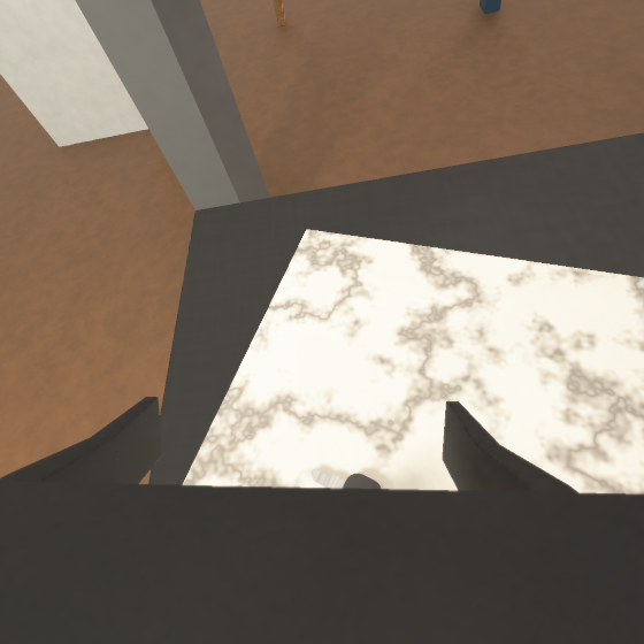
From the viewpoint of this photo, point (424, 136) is 176 centimetres away.
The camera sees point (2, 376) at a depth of 146 centimetres.
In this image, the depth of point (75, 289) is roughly 163 centimetres.
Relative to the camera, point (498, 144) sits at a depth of 166 centimetres.
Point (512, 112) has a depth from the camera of 175 centimetres.
